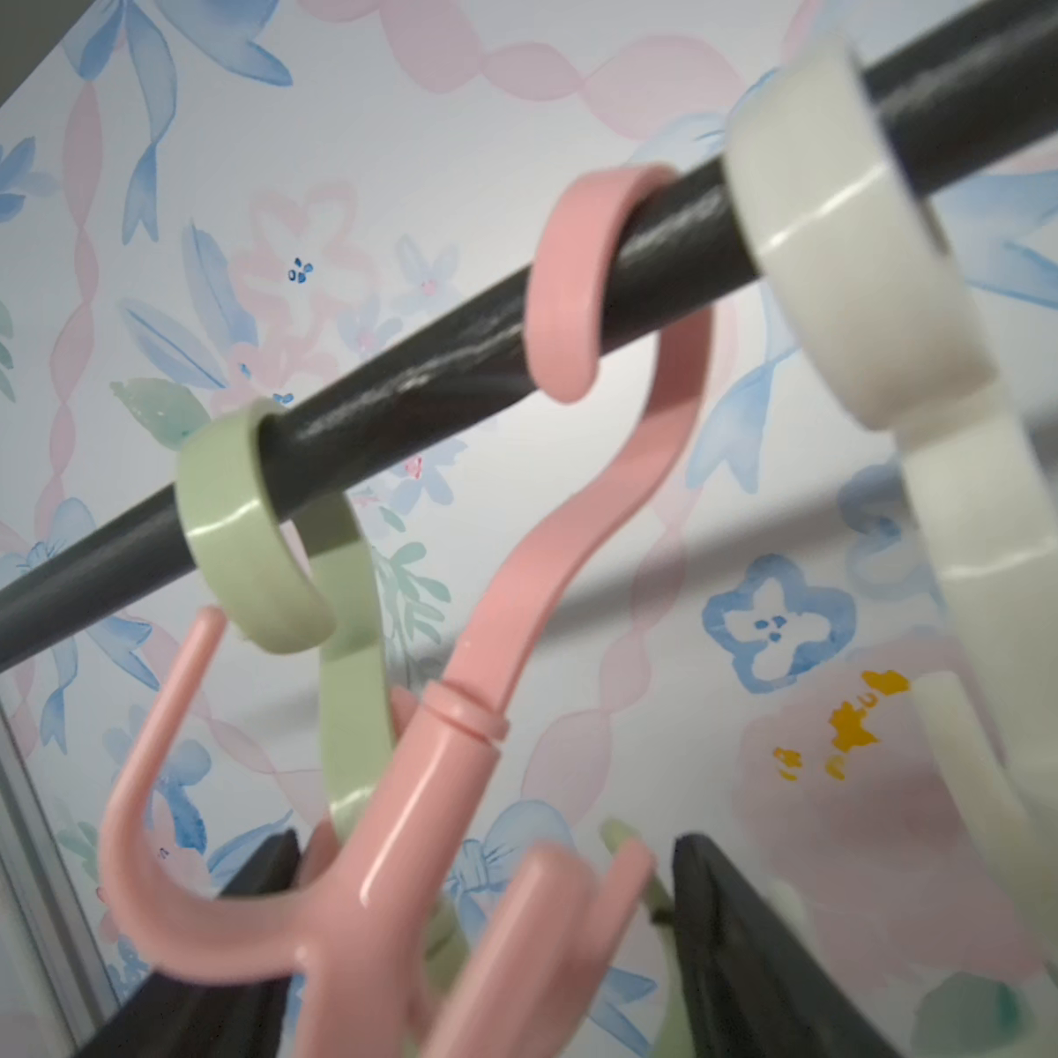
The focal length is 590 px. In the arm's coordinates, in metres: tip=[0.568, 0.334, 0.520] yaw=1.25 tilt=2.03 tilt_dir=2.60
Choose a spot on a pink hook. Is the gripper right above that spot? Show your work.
Pink hook: at (450, 763)
Spot straight below the gripper: (500, 867)
Gap right in the picture ≈ 0.003 m
Gap up in the picture ≈ -0.020 m (measured in the arm's xy plane; from this camera angle, the point appears above the landing spot)
Picture right, in the arm's axes = (cos(yaw), sin(yaw)) = (cos(1.25), sin(1.25)) = (0.315, 0.949)
Picture up, in the arm's axes = (-sin(yaw), cos(yaw)) = (-0.949, 0.315)
Move = gap right × picture right + gap up × picture up = 0.003 × (0.315, 0.949) + (-0.020) × (-0.949, 0.315) = (0.020, -0.003) m
Goal = tip + move = (0.568, 0.334) + (0.020, -0.003) = (0.588, 0.331) m
Length of the move = √(0.020² + (-0.003)²) = 0.02022 m
Lined up (within 0.02 m)? 0.02022 ≥ 0.02, so no
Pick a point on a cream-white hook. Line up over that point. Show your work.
Cream-white hook: at (870, 302)
Spot straight below the gripper: (500, 867)
Gap right in the picture ≈ 0.065 m
Gap up in the picture ≈ -0.033 m (measured in the arm's xy plane; from this camera angle, the point appears above the landing spot)
Picture right, in the arm's axes = (cos(yaw), sin(yaw)) = (cos(1.25), sin(1.25)) = (0.315, 0.949)
Picture up, in the arm's axes = (-sin(yaw), cos(yaw)) = (-0.949, 0.315)
Move = gap right × picture right + gap up × picture up = 0.065 × (0.315, 0.949) + (-0.033) × (-0.949, 0.315) = (0.052, 0.051) m
Goal = tip + move = (0.568, 0.334) + (0.052, 0.051) = (0.620, 0.385) m
Length of the move = √(0.052² + 0.051²) = 0.073 m
Lined up to begin with (within 0.02 m)? 0.073 ≥ 0.02, so no
